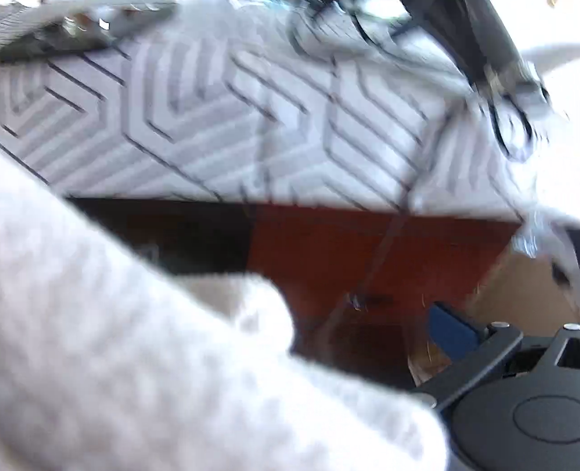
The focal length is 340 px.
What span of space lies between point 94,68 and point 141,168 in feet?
0.296

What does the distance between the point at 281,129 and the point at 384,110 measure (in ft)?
0.256

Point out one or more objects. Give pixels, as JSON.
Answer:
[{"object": "pale knitted sleeve", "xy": [134, 375]}]

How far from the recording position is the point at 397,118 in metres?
0.235

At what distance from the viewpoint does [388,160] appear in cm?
24.7

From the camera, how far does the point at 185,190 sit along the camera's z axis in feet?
0.803

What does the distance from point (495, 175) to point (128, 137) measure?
11.96 inches

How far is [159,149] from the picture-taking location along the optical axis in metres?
0.231

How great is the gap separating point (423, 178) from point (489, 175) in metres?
0.067

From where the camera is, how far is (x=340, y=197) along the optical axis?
0.843ft

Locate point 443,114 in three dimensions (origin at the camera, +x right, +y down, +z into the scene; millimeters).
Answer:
(120, -96, 234)

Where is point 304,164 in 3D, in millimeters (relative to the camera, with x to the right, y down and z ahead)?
(11, -52, 244)

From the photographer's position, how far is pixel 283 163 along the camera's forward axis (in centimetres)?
24.3

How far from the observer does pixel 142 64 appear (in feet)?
0.671

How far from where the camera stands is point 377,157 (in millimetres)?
246
